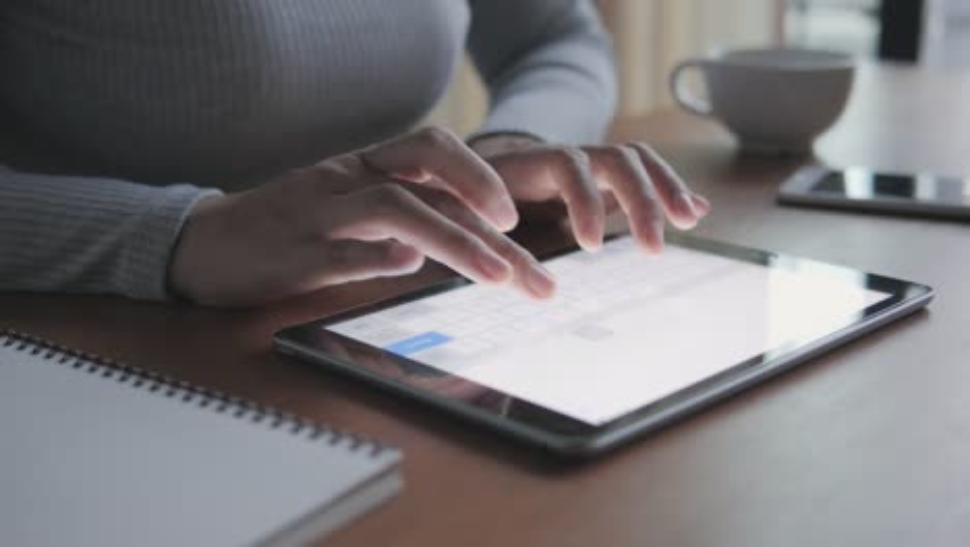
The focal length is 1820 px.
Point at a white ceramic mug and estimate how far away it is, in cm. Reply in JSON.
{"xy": [769, 94], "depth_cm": 128.1}
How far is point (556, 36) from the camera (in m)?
1.486
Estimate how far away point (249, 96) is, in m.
1.131
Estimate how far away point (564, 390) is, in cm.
80.3
